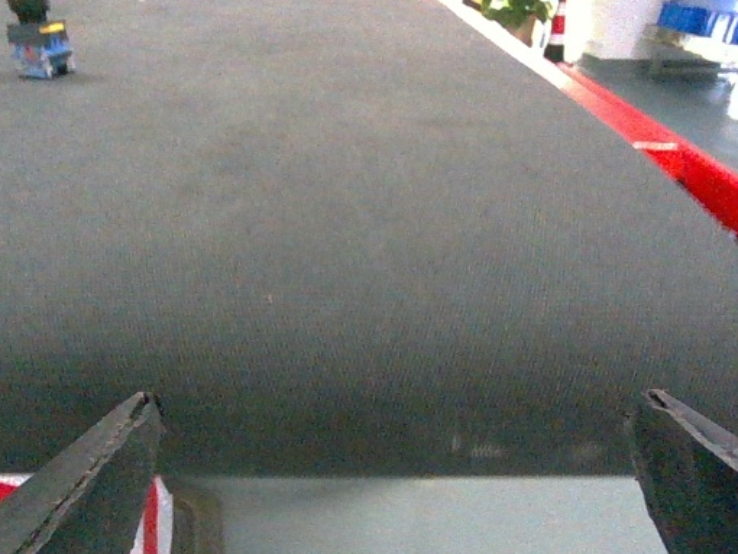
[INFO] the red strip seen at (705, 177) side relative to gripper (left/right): Right
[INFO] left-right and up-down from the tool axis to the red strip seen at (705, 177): Right by 191 mm and down by 43 mm
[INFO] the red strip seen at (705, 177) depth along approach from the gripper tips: 232 mm
